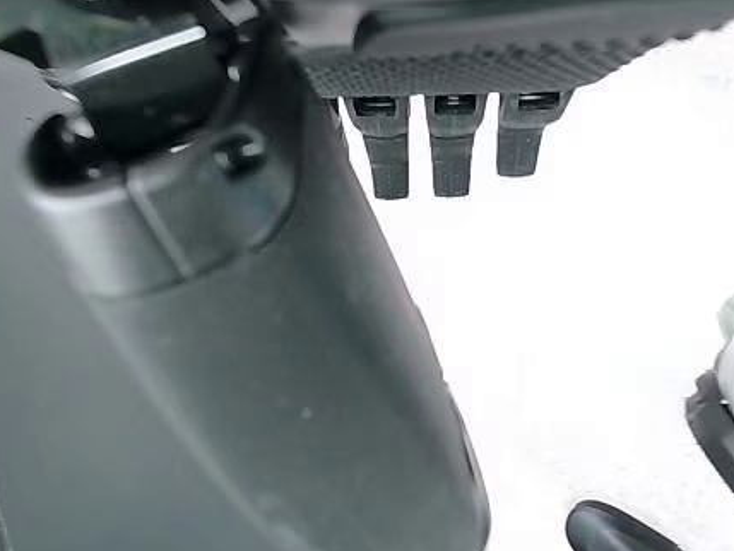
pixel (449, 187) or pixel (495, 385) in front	Pixel (449, 187)
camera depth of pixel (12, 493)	17.3 inches
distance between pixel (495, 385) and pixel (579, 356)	4.0 inches
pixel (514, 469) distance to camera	22.8 inches
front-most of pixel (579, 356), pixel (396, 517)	Pixel (396, 517)
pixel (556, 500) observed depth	21.7 inches
